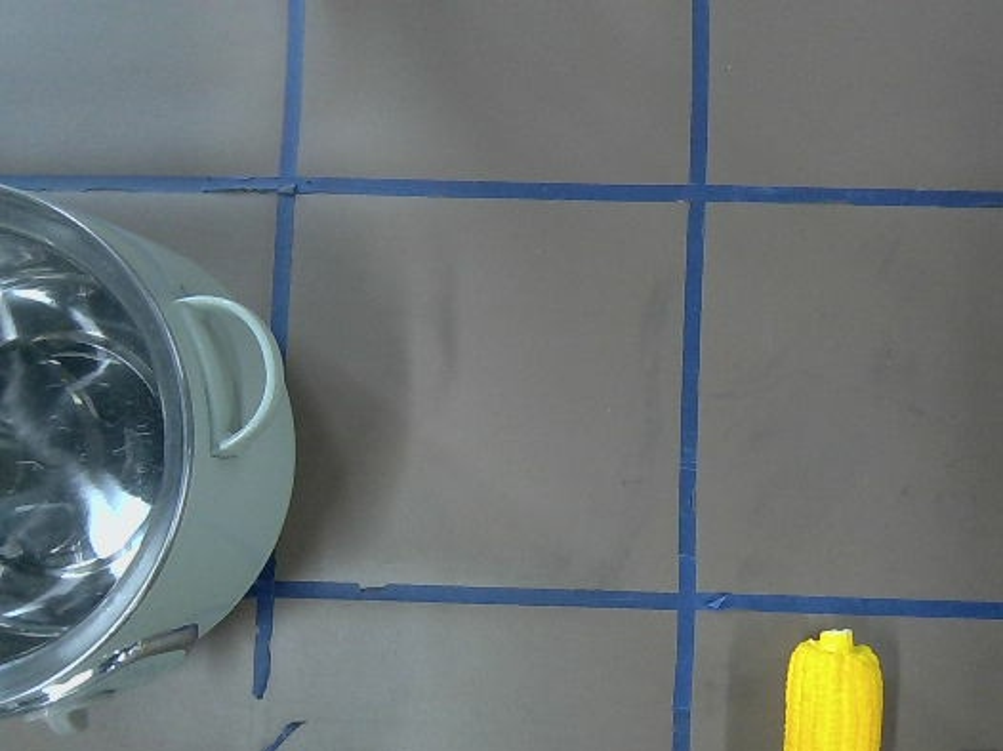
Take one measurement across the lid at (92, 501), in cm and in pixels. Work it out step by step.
Actual size ≈ 17.8 cm
Edge pixels: (92, 233), (92, 649)
Size in the image = 649 - 233 = 416 px
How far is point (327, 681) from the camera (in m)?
0.510
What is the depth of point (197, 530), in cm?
39.3
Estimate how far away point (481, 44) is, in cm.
51.9
